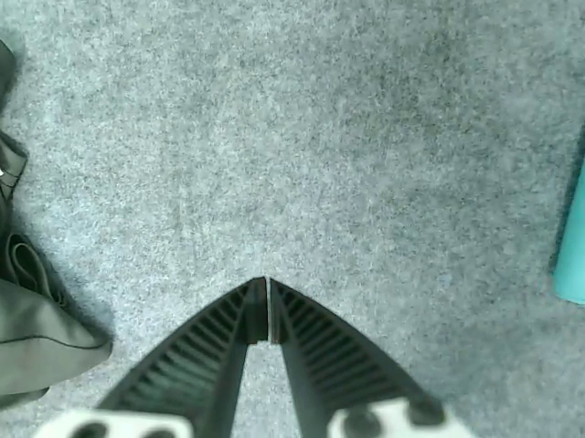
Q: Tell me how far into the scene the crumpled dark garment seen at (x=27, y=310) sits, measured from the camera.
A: The camera is 0.219 meters from the crumpled dark garment seen at (x=27, y=310).
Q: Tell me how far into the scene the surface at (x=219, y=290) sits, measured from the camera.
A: The camera is 0.246 meters from the surface at (x=219, y=290).
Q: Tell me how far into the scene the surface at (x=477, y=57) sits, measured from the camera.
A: The camera is 0.214 meters from the surface at (x=477, y=57).
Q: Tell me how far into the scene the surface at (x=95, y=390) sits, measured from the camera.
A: The camera is 0.264 meters from the surface at (x=95, y=390).
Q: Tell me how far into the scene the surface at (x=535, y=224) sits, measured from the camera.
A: The camera is 0.232 meters from the surface at (x=535, y=224).
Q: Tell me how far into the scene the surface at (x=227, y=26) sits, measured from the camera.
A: The camera is 0.215 meters from the surface at (x=227, y=26).
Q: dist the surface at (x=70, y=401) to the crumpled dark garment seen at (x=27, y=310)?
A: roughly 0.084 meters
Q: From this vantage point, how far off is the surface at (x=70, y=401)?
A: Looks like 0.266 meters.
